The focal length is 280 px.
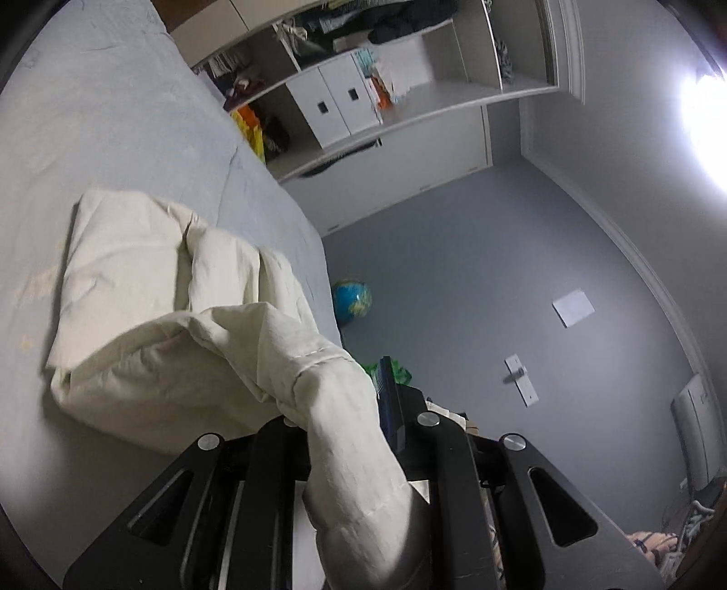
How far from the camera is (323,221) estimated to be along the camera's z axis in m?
2.628

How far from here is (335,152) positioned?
1.491 metres

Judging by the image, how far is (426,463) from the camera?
6.8 centimetres

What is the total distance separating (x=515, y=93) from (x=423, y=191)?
4.789 feet

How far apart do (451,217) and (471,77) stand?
1.255 meters

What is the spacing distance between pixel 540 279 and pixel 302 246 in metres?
1.703

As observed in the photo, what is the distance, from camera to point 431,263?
2192mm

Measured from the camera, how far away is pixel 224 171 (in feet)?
1.884

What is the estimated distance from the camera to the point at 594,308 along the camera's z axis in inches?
58.84

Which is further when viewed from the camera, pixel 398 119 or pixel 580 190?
pixel 580 190

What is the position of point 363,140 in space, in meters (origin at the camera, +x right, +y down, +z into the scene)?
(-0.004, -0.936, 1.477)

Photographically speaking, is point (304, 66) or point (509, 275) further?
point (509, 275)

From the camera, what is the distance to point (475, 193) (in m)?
2.384

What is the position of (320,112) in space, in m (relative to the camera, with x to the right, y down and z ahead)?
(-0.249, -1.049, 1.321)

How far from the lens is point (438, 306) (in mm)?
1986

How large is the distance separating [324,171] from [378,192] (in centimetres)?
58.9

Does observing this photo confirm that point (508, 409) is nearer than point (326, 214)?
Yes

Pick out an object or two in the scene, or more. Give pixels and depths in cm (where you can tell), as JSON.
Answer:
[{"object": "cream padded jacket", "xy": [150, 291]}, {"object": "grey bed sheet", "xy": [114, 127]}, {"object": "green bag", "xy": [400, 372]}, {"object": "globe", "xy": [352, 300], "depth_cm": 192.4}]
